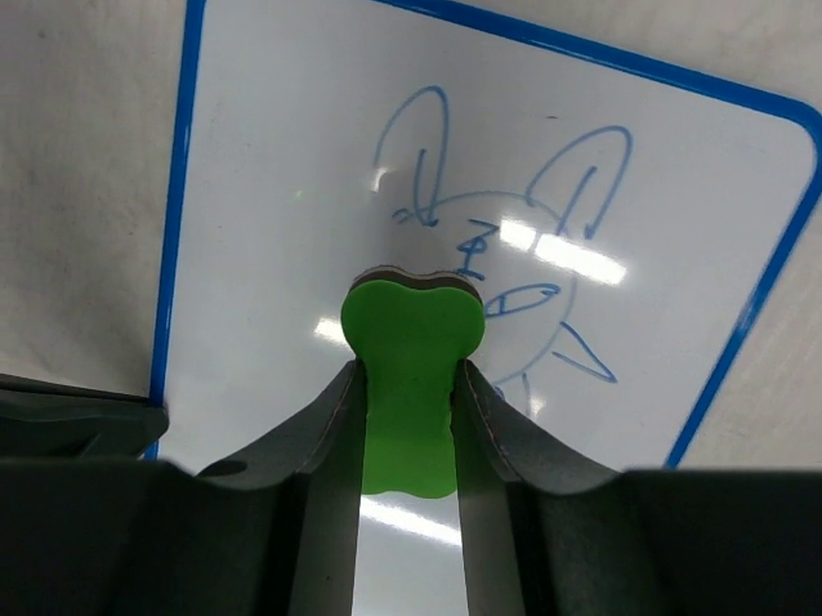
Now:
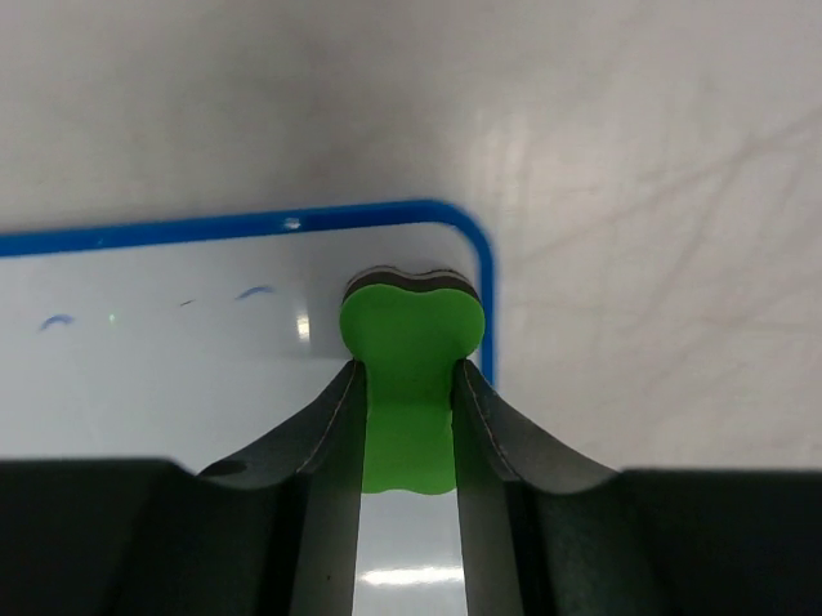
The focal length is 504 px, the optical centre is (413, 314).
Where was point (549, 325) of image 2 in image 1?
out of view
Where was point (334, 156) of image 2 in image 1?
[790, 40]
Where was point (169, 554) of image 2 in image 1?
on the gripper
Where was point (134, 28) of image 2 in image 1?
out of view
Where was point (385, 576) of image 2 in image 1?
hidden
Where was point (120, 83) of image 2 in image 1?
out of view
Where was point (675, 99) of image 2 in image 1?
out of view
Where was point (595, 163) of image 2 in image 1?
out of view
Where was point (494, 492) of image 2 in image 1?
on the gripper
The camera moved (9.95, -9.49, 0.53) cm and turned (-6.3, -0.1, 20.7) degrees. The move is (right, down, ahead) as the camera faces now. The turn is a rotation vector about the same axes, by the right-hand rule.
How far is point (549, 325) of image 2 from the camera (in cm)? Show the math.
Match in image 1: out of view, so can't triangulate
Estimated depth ≈ 16.5 cm
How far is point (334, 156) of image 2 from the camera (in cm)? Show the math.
Match in image 1: (790, 40)
Lens distortion: small
With the camera's turn undone = (790, 40) rotated by (6.3, 0.1, -20.7) degrees = (681, -166)
Shift in x = 681 − 334 = 347 px
Pixels from centre = 681 − 413 = 268 px
Depth = (focal length × move right − pixels from centre × move ahead) ÷ shift = (504 × 9.95 − 268 × 0.53) ÷ 347 = (5014.8 − 142.04) ÷ 347 = 4872.76 ÷ 347 = 14.0 cm
